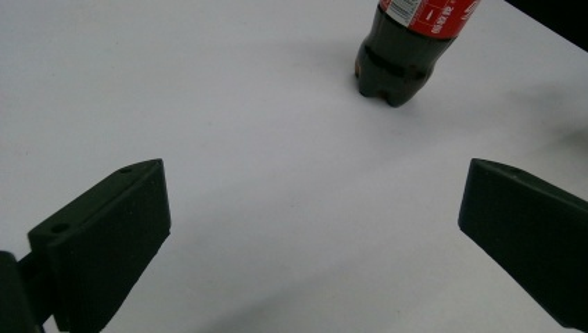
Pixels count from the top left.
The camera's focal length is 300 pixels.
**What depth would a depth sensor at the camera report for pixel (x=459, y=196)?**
8.1 in, roughly.

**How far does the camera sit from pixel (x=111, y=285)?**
That's 2.6 in.

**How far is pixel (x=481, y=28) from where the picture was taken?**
15.8 in or so.

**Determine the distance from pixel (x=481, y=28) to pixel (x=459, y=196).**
Close to 12.6 in.

